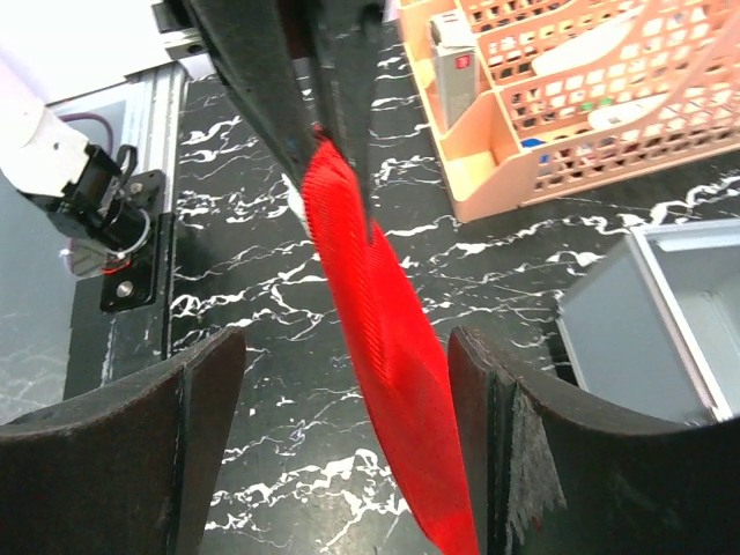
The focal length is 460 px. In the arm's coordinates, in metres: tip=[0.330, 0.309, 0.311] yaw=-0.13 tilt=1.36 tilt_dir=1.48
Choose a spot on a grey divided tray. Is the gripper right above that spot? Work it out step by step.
Grey divided tray: pixel (649, 324)
Going straight down, the gripper lands at: (346, 332)
Error right in the picture ≈ 0.152 m
Error up in the picture ≈ 0.045 m
Picture right, in the arm's axes = (cos(yaw), sin(yaw)) = (cos(-0.13), sin(-0.13)) = (0.992, -0.130)
Picture up, in the arm's axes = (-sin(yaw), cos(yaw)) = (0.130, 0.992)
Move = error right × picture right + error up × picture up = 0.152 × (0.992, -0.130) + 0.045 × (0.130, 0.992) = (0.157, 0.025) m
Target = tip + move = (0.330, 0.309) + (0.157, 0.025) = (0.487, 0.334) m
Distance to move = √(0.157² + 0.025²) = 0.159 m
Lined up (within 0.02 m)? 0.159 ≥ 0.02, so no
